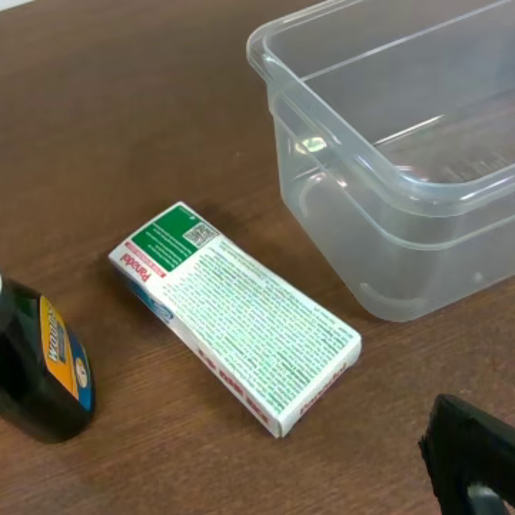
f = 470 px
(1) Which way, left or right, should the box seen at [272, 344] be dragged across the image to reach the bottle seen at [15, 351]?
Solution: left
(2) The container seen at [469, 138] is the destination. Which way should the box seen at [272, 344] be pushed: left or right?
Solution: right
(3) To end up at the box seen at [272, 344], does the container seen at [469, 138] have to move farther from the camera or closer to it?
Solution: closer
(4) Thinking about the bottle, would the container seen at [469, 138] need to go farther away from the camera or closer to the camera to end up in the same spot?
Solution: closer
(5) With the bottle as the reference, is the container seen at [469, 138] down or up on screen?
Solution: up
(6) quick one: in the image, would the container seen at [469, 138] go down or up to get to the box seen at [272, 344]?
Solution: down
